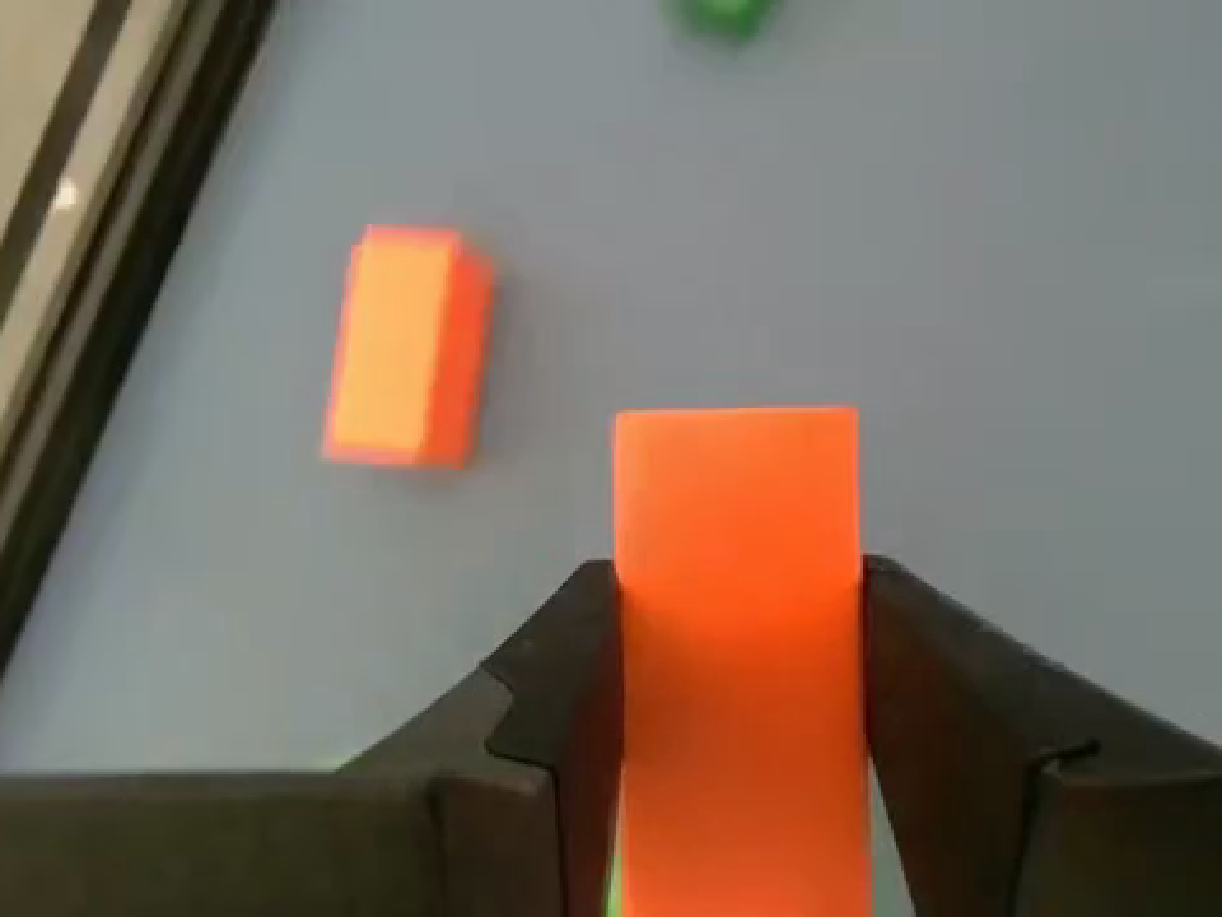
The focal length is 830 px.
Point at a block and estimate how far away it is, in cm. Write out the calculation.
Location: (406, 385)
Edge pixels: (395, 464), (423, 229)
Apparent span = sqrt((423 - 395)^2 + (464 - 229)^2) = 237 px
True span ≈ 6.5 cm
Distance = focal length * true span / apparent span = 830 * 6.5 / 237 = 22.8 cm
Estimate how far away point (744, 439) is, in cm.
9.7
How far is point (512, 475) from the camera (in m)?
0.246
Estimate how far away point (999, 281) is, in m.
0.220
